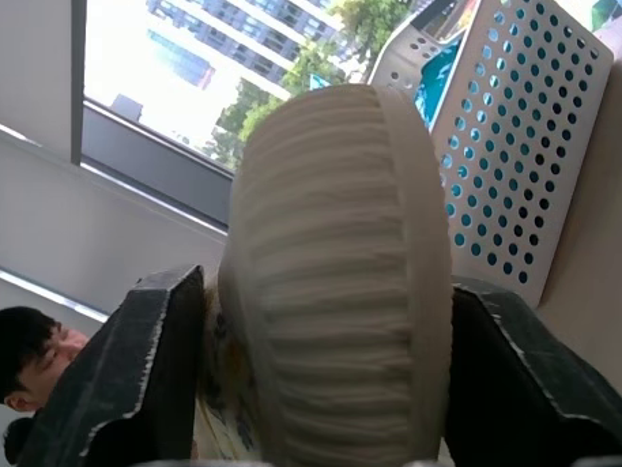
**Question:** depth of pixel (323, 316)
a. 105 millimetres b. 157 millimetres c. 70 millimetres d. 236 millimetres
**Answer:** c

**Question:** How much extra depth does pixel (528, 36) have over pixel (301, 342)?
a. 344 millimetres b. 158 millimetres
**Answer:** a

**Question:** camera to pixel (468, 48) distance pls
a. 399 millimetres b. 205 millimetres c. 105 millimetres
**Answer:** a

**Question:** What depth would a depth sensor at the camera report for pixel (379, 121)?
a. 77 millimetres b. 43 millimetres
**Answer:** a

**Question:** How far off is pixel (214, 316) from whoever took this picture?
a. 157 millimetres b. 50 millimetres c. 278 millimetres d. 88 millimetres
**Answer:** d

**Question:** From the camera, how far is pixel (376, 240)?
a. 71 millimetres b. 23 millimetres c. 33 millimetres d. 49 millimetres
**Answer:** a

